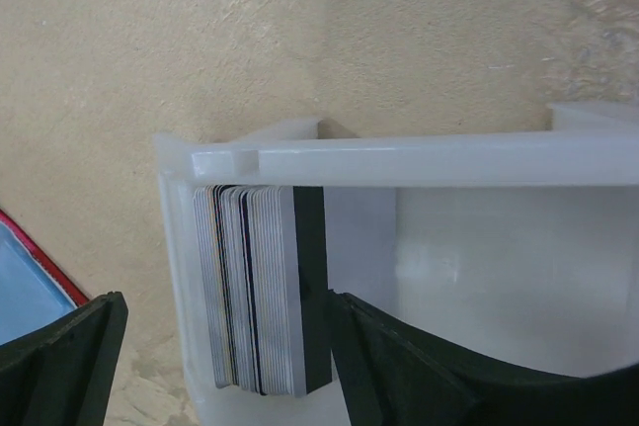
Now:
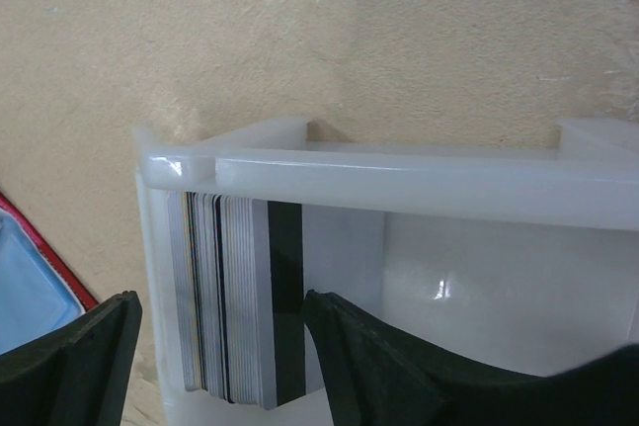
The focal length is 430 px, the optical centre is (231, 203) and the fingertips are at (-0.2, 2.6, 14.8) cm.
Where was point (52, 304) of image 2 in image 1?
[47, 308]
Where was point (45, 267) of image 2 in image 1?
[39, 272]
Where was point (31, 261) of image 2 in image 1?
[24, 267]
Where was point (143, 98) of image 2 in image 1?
[131, 102]
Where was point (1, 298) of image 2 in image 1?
out of view
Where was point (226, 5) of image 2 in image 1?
[207, 13]
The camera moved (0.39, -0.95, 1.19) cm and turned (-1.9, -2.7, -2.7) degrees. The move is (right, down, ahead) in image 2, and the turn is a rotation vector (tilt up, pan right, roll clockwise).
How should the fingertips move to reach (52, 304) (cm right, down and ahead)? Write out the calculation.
In image 1: (47, 308)
Lens distortion: small
Corrected for the turn = (47, 308) rotated by (1.9, 2.7, 2.7) degrees = (67, 283)
Disparity in y = 283 − 304 = -21 px
Pixels from centre = 283 − 203 = 80 px
Depth = (focal length × move down − pixels from centre × move ahead) / disparity = (430 × (-0.95) − 80 × 1.19) / (-21) = (-408.5 − 95.2) / (-21) = -503.7 / (-21) = 24.0 cm
Right of the camera = (x − centre x) × depth / focal length = (52 − 231) × 24.0 / 430 = -10.0 cm
Down from the camera = (y − centre y) × depth / focal length = (304 − 203) × 24.0 / 430 = 5.6 cm
Offset = (right, down, depth) − fingertips = (-10.0, 5.6, 24.0) − (-0.2, 2.6, 14.8) = (-9.8, 3.0, 9.2) cm
If I closed now, would that point be between the fingertips? no
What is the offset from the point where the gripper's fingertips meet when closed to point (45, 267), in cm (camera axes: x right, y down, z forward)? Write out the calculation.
In image 1: (39, 272)
Lens distortion: small
Corrected for the turn = (39, 272) rotated by (1.9, 2.7, 2.7) degrees = (61, 248)
Disparity in y = 248 − 267 = -19 px
Pixels from centre = 248 − 203 = 45 px
Depth = (focal length × move down − pixels from centre × move ahead) / disparity = (430 × (-0.95) − 45 × 1.19) / (-19) = (-408.5 − 53.55) / (-19) = -462.05 / (-19) = 24.3 cm
Right of the camera = (x − centre x) × depth / focal length = (45 − 231) × 24.3 / 430 = -10.5 cm
Down from the camera = (y − centre y) × depth / focal length = (267 − 203) × 24.3 / 430 = 3.6 cm
Offset = (right, down, depth) − fingertips = (-10.5, 3.6, 24.3) − (-0.2, 2.6, 14.8) = (-10.3, 1.0, 9.5) cm
If I closed now, would that point be between the fingertips? no
